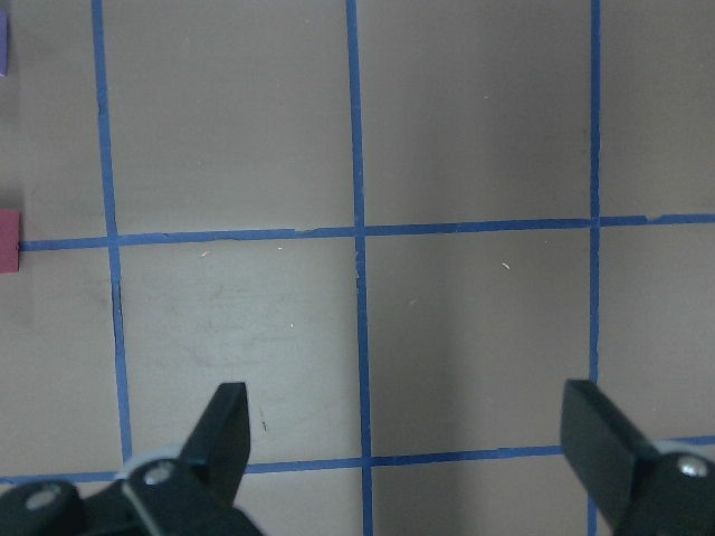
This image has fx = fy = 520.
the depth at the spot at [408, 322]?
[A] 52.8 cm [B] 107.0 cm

A

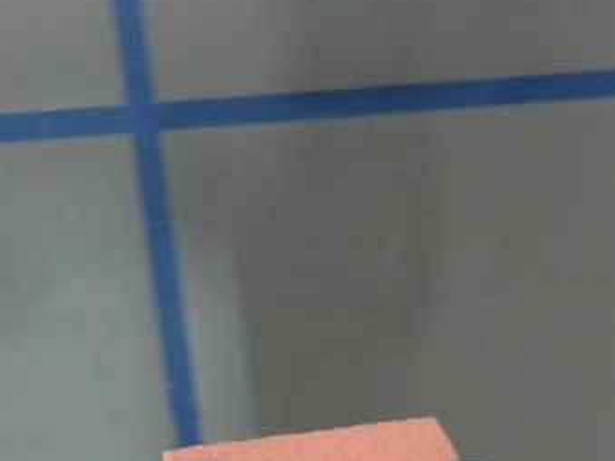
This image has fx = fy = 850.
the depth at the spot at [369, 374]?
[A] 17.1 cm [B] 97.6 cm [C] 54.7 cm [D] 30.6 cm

D

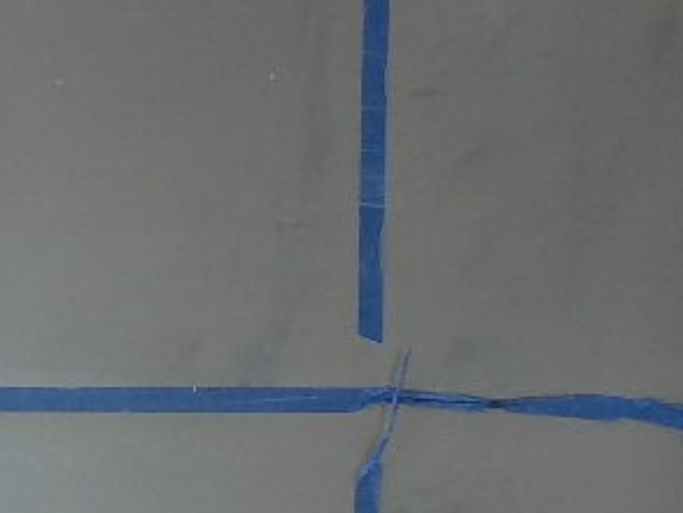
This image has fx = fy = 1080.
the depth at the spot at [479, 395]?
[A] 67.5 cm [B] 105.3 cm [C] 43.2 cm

C

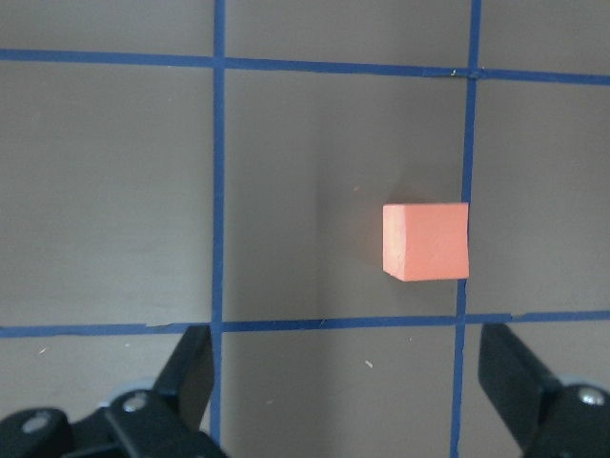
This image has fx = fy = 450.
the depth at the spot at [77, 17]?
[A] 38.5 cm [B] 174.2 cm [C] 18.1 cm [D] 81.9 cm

A

